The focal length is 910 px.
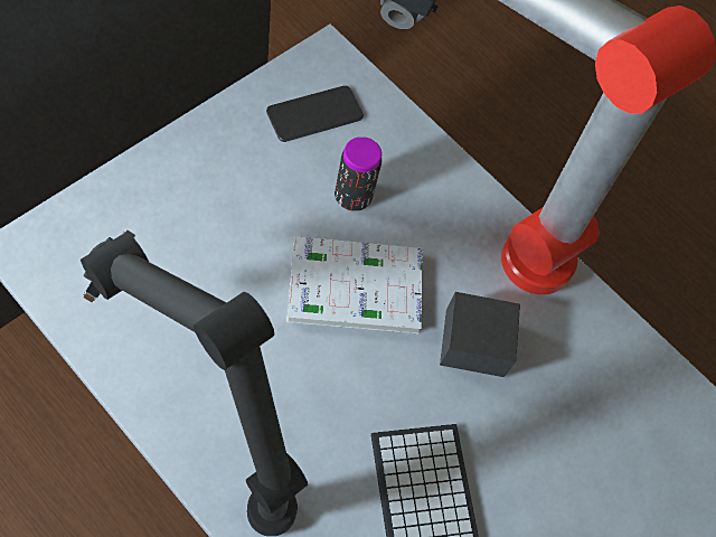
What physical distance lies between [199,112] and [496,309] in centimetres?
61.5

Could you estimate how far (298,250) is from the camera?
4.784 feet

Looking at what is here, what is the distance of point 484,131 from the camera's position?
244.8 centimetres

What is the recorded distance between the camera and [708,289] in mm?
2311

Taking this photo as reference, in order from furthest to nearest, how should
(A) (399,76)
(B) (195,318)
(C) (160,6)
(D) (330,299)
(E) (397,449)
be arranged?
(A) (399,76) → (C) (160,6) → (D) (330,299) → (E) (397,449) → (B) (195,318)

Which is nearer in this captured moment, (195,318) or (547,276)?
(195,318)

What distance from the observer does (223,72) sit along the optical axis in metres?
1.91

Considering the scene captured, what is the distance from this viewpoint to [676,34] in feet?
3.41

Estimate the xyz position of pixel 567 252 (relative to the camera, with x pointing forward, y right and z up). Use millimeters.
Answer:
(1399, 321, 25)

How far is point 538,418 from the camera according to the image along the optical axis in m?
1.40

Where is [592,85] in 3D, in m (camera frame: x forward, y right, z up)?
(2.564, 0.658, 0.514)

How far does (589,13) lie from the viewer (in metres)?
1.10

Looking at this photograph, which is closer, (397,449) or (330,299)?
(397,449)

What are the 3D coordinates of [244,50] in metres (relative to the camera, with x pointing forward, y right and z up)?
(1.912, -0.238, 0.456)

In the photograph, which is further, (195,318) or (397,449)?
(397,449)

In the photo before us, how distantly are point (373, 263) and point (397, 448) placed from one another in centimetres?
30.1

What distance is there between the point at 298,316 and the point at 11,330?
93.4 cm

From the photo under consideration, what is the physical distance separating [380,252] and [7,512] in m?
1.00

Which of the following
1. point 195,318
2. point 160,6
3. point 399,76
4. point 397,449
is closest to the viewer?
point 195,318

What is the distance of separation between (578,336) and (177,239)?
0.66 metres

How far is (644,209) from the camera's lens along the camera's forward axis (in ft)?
7.86

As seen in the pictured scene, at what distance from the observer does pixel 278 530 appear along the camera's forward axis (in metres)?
1.25

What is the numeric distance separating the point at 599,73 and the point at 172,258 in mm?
715
